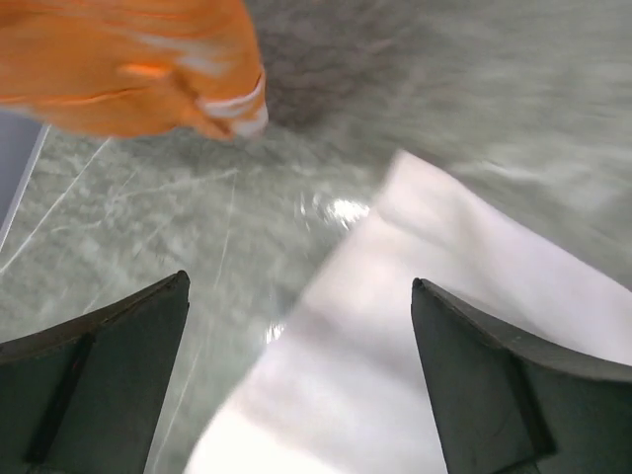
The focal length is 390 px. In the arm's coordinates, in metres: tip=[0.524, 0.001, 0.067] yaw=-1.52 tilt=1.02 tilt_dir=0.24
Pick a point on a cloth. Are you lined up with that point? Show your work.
Cloth: at (125, 68)
Where the gripper would land if lowered vertically: (332, 284)
Error right in the picture ~ -0.041 m
Error up in the picture ~ 0.067 m
Picture right, in the arm's axes = (cos(yaw), sin(yaw)) = (cos(-1.52), sin(-1.52)) = (0.051, -0.999)
Picture up, in the arm's axes = (-sin(yaw), cos(yaw)) = (0.999, 0.051)
Move = error right * picture right + error up * picture up = -0.041 * (0.051, -0.999) + 0.067 * (0.999, 0.051) = (0.065, 0.044) m
Target = tip + move = (0.524, 0.001) + (0.065, 0.044) = (0.589, 0.045) m
Length of the move = sqrt(0.065**2 + 0.044**2) = 0.078 m
Lined up (within 0.02 m)? 0.078 >= 0.02, so no
